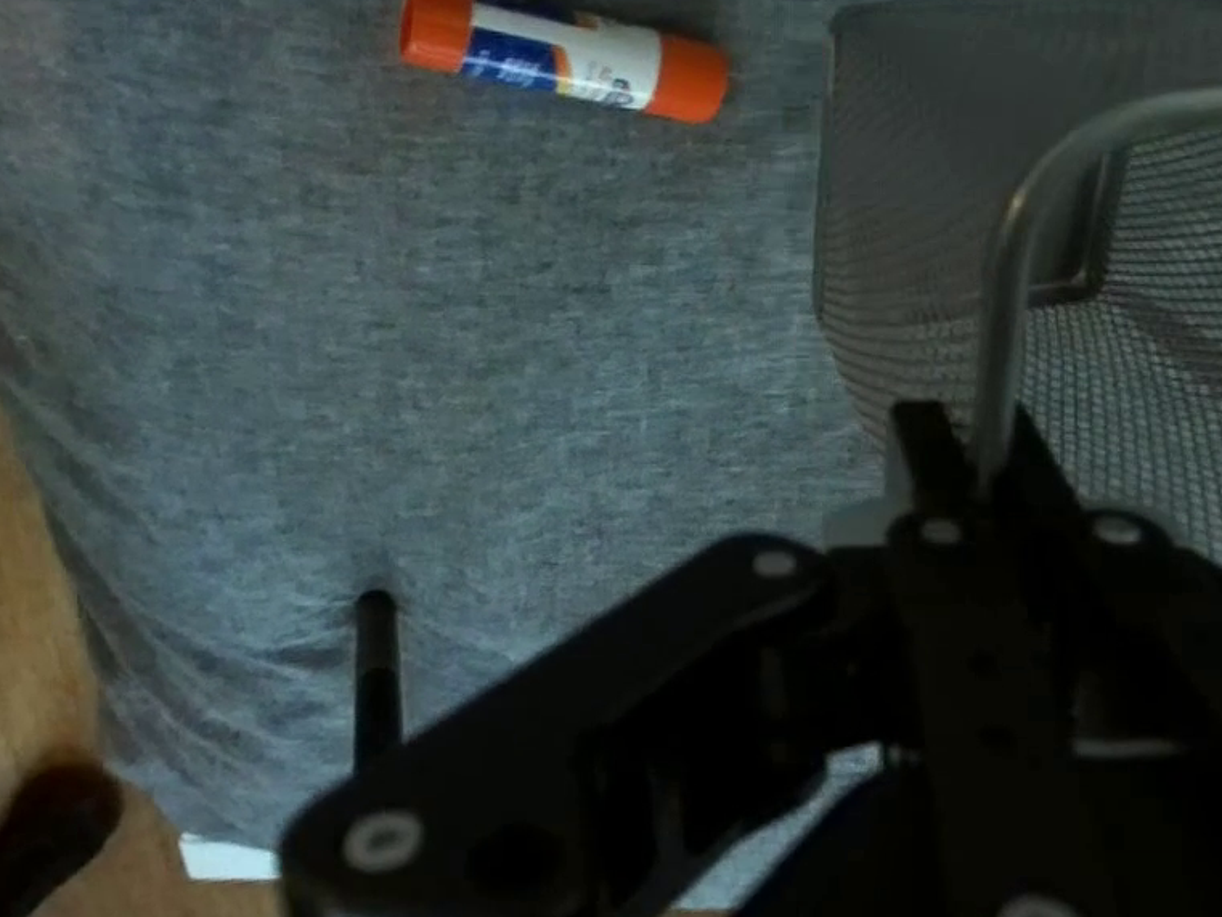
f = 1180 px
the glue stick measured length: 0.108 meters
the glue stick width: 0.026 meters
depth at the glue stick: 0.369 meters
